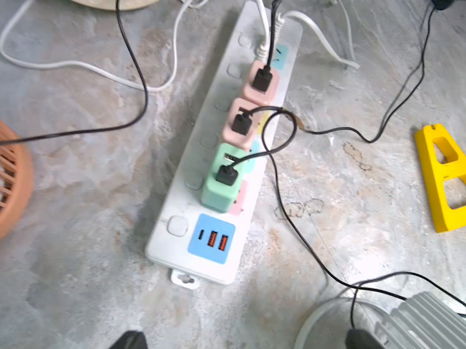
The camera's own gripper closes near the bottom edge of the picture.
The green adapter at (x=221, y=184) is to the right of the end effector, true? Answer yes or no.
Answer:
No.
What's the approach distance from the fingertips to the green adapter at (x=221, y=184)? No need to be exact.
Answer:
11 centimetres.
